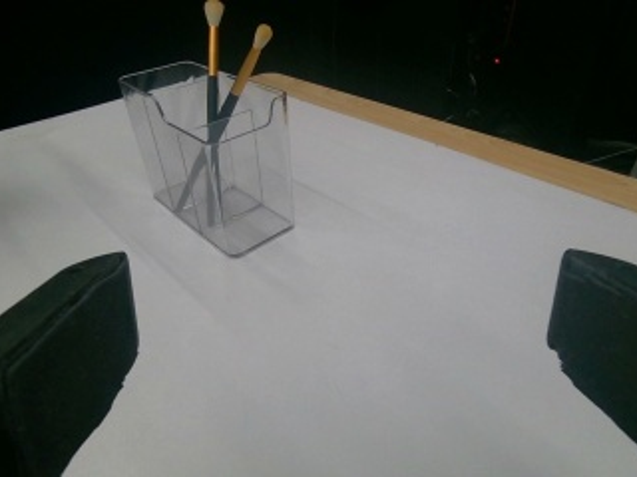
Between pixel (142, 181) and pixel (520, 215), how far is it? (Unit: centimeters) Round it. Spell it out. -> Thirty-two centimetres.
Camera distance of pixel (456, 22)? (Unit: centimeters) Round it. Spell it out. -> One hundred forty-five centimetres.
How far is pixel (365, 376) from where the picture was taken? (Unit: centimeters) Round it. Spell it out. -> Twenty-two centimetres.
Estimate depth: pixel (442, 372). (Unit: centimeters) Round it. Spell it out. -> Twenty-two centimetres.
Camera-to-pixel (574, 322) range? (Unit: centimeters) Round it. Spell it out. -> Eight centimetres.
